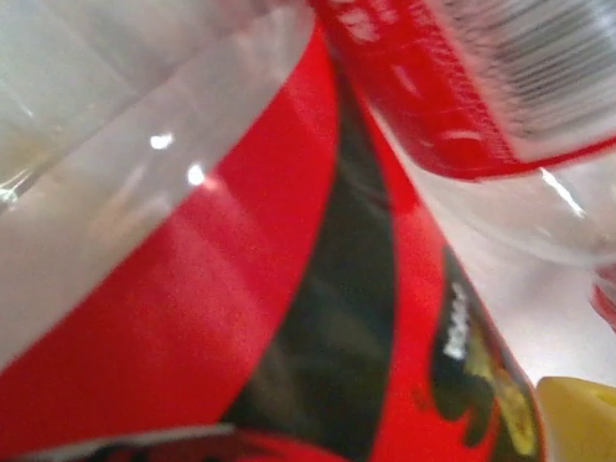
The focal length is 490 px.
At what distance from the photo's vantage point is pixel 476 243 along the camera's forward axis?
0.431 feet

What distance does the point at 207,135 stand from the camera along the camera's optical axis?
0.315ft

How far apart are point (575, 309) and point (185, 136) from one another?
0.131 metres

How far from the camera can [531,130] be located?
0.063 metres

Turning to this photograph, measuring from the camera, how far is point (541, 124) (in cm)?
6.2

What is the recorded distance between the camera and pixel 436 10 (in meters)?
0.057

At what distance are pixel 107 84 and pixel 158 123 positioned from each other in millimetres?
11

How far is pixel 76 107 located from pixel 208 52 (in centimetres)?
2.7

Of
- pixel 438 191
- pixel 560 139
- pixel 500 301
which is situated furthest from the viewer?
pixel 500 301

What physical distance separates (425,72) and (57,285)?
75mm

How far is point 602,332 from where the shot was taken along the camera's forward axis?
6.51 inches

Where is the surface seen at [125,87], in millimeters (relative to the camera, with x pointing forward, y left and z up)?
(87, 34, 27)

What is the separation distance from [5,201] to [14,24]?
0.031 m

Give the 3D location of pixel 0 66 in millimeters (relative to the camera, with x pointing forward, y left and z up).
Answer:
(79, 53, 28)

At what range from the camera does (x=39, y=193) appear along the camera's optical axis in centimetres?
8.7

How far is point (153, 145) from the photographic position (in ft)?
0.304

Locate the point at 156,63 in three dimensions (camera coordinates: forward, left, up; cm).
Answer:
(8.8, 2.8, 3.1)

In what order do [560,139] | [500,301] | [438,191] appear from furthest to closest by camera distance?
[500,301]
[438,191]
[560,139]

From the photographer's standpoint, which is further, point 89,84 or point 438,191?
point 438,191

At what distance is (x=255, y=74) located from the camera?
0.096m

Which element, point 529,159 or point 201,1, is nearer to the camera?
point 529,159

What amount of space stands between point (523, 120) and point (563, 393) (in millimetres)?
52

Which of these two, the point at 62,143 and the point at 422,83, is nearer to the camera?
the point at 422,83
